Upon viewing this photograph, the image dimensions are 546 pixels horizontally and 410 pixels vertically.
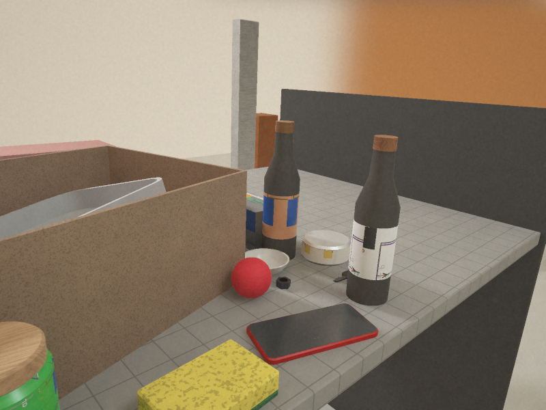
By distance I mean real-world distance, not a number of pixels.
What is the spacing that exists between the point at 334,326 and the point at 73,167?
0.485 meters

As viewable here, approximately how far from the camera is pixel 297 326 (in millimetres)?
506

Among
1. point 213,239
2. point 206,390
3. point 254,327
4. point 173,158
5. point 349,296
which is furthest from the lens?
point 173,158

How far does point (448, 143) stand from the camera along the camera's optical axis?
1014 millimetres

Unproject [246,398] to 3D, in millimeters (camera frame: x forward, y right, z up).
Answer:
(369, -23, -173)

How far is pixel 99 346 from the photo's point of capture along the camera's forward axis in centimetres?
41.9

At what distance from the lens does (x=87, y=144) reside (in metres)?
2.323

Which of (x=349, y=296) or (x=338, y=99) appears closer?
(x=349, y=296)

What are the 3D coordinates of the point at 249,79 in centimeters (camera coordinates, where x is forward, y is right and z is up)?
(261.6, -14.9, 79.3)

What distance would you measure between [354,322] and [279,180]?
25.2 centimetres

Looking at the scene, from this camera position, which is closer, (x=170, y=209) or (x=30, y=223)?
(x=170, y=209)

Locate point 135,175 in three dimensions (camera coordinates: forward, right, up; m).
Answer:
(0.706, -0.235, 0.050)

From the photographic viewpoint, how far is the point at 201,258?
0.535m

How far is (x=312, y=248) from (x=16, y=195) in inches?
18.08

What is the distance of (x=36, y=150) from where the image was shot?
6.870ft

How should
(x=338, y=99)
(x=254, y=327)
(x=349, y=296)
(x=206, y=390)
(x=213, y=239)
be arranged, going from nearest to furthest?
(x=206, y=390) < (x=254, y=327) < (x=213, y=239) < (x=349, y=296) < (x=338, y=99)

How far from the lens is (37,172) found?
0.629 metres

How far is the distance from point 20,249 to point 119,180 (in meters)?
0.414

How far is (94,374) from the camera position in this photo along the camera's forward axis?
16.54 inches

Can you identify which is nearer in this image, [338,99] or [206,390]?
[206,390]

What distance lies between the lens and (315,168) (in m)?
1.346

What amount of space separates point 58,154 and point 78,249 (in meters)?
0.341

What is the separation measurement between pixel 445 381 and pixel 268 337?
87.0cm
